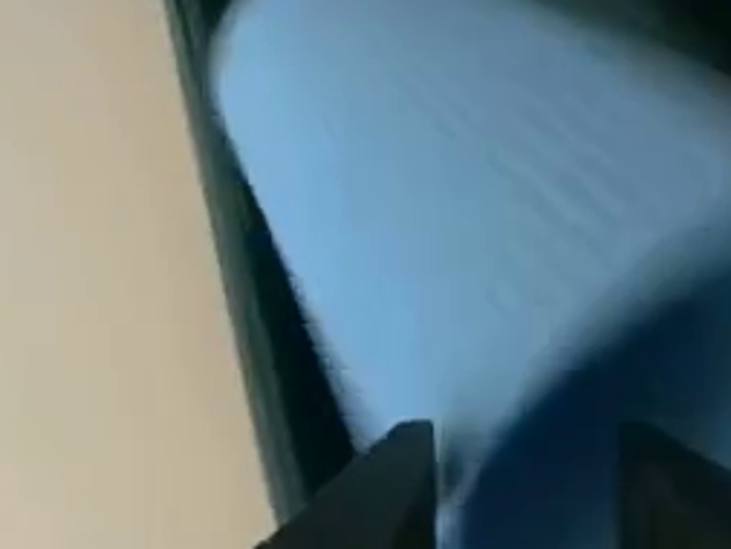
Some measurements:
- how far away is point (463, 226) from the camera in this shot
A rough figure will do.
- About 13 cm.
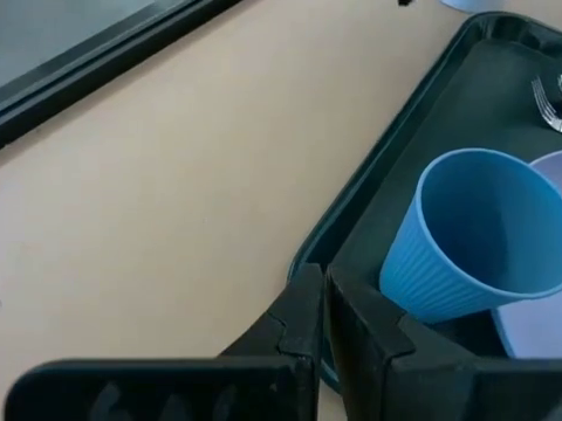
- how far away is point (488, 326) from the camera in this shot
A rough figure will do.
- About 26 cm.
